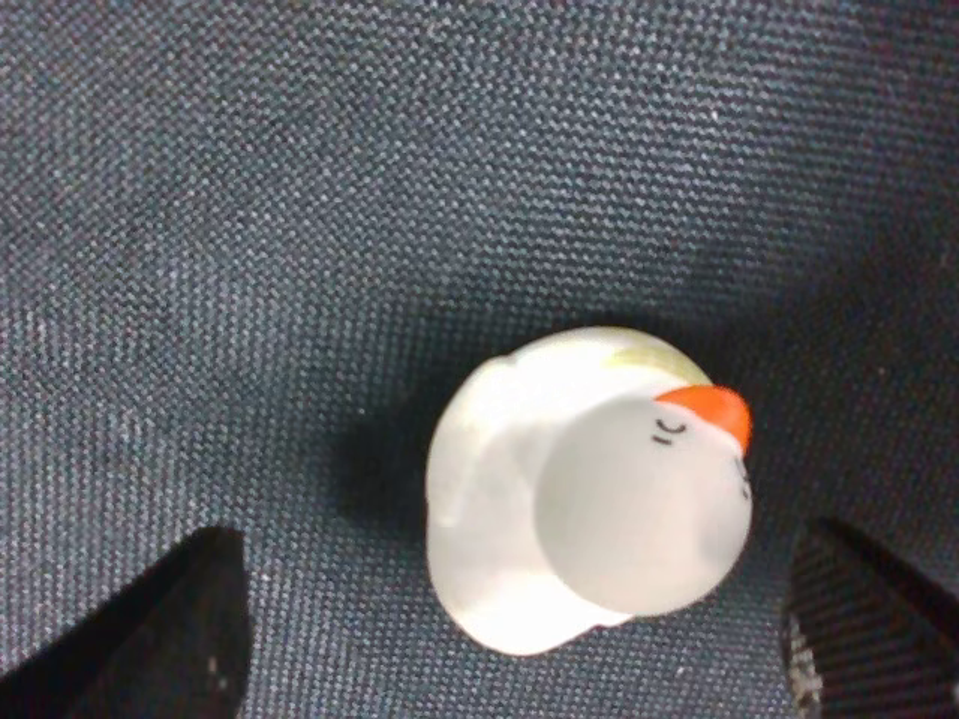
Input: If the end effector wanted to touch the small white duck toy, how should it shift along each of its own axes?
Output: right: 0.9 cm / up: 1.7 cm / back: 0.5 cm
